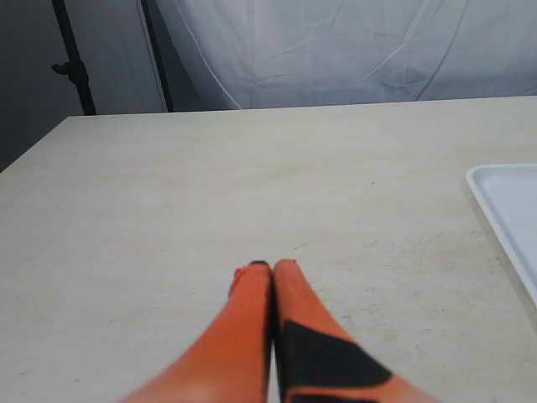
* **lateral correction for the tray at (503, 197):** Right
* **the tray at (503, 197) depth value:** 45.1 cm
